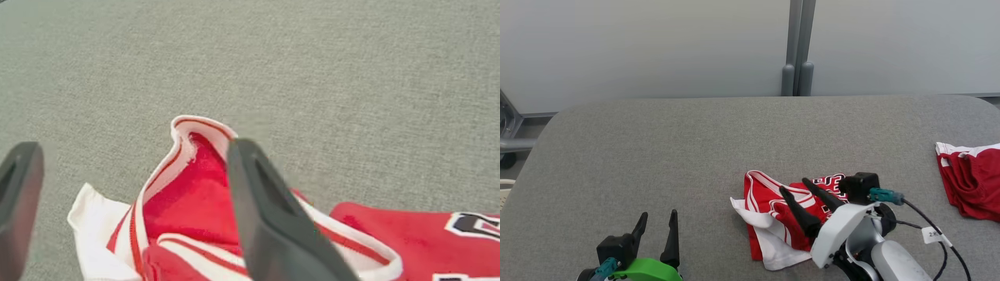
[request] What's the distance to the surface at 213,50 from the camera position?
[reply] It's 37.2 centimeters away.
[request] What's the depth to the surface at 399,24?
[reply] Roughly 36.1 centimeters.
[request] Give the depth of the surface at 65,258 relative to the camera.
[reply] Somewhere near 26.0 centimeters.
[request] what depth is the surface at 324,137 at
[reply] Estimated at 29.4 centimeters.
